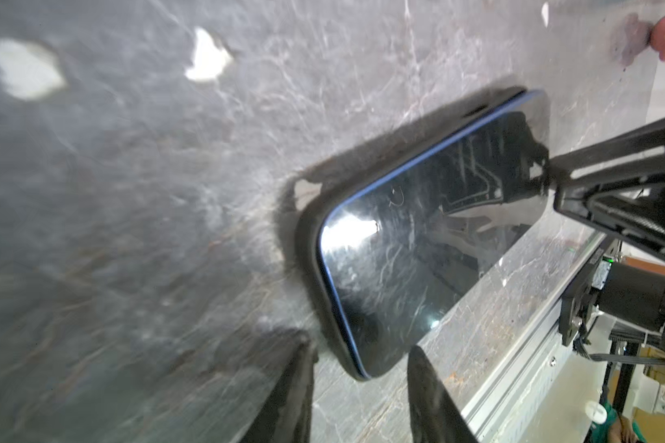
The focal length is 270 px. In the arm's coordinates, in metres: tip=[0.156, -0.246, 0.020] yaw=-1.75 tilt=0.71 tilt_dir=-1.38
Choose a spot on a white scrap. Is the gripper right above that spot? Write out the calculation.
White scrap: at (211, 58)
Spot straight below the gripper: (355, 355)
Error right in the image: about -0.033 m
Error up in the image: about 0.087 m
Image right, in the arm's axes = (cos(yaw), sin(yaw)) = (cos(-1.75), sin(-1.75)) = (-0.178, -0.984)
Image up, in the arm's axes = (-sin(yaw), cos(yaw)) = (0.984, -0.178)
Move = error right * image right + error up * image up = -0.033 * (-0.178, -0.984) + 0.087 * (0.984, -0.178) = (0.091, 0.017) m
Goal = tip + move = (0.156, -0.246) + (0.091, 0.017) = (0.247, -0.229) m
Distance to move = sqrt(0.091^2 + 0.017^2) = 0.093 m
Lined up (within 0.02 m)? 0.093 >= 0.02, so no
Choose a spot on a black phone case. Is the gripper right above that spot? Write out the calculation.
Black phone case: at (320, 294)
Spot straight below the gripper: (355, 355)
Error right in the image: about -0.009 m
Error up in the image: about 0.022 m
Image right, in the arm's axes = (cos(yaw), sin(yaw)) = (cos(-1.75), sin(-1.75)) = (-0.178, -0.984)
Image up, in the arm's axes = (-sin(yaw), cos(yaw)) = (0.984, -0.178)
Move = error right * image right + error up * image up = -0.009 * (-0.178, -0.984) + 0.022 * (0.984, -0.178) = (0.023, 0.005) m
Goal = tip + move = (0.156, -0.246) + (0.023, 0.005) = (0.179, -0.241) m
Distance to move = sqrt(0.023^2 + 0.005^2) = 0.024 m
Lined up (within 0.02 m)? 0.024 >= 0.02, so no
